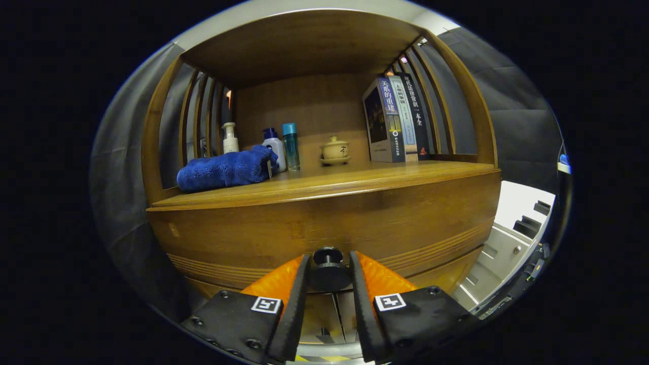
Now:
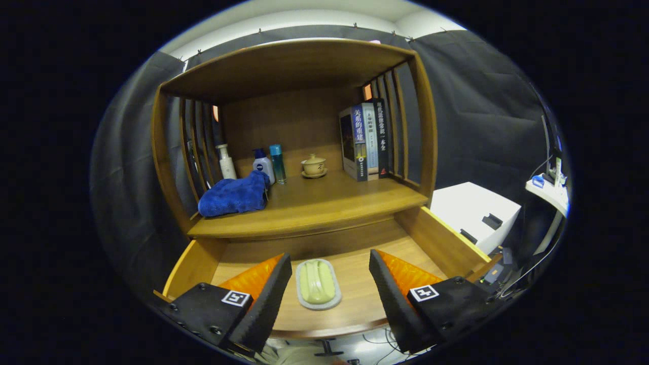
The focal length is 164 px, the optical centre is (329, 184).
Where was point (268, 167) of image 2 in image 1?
[279, 148]
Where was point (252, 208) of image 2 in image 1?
[244, 178]
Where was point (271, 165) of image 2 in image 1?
[282, 146]
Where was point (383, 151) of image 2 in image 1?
[420, 126]
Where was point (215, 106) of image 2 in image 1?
[228, 89]
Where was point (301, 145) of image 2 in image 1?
[320, 130]
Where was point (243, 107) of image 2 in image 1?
[258, 92]
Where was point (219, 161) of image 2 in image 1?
[223, 141]
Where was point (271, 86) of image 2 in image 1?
[288, 67]
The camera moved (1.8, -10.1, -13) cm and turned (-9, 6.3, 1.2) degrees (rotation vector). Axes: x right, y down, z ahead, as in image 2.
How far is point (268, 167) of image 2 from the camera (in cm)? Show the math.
Match in image 1: (279, 148)
Lens distortion: too large to triangulate
Depth ≈ 50.8 cm
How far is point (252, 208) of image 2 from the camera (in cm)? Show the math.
Match in image 1: (244, 178)
Lens distortion: too large to triangulate
Depth ≈ 33.4 cm
